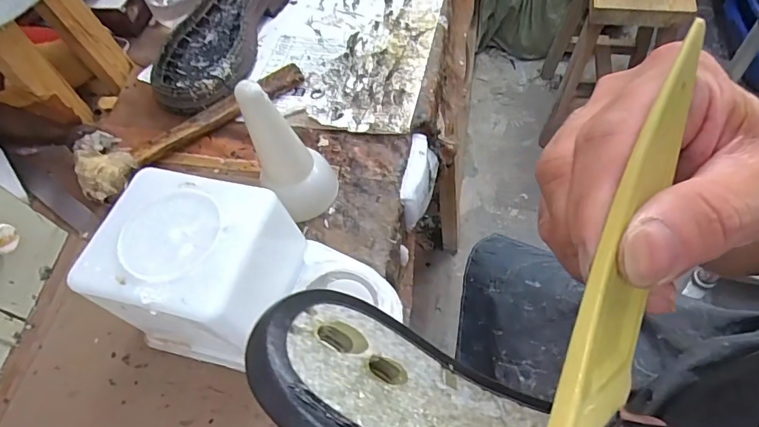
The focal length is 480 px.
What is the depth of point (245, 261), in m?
0.294
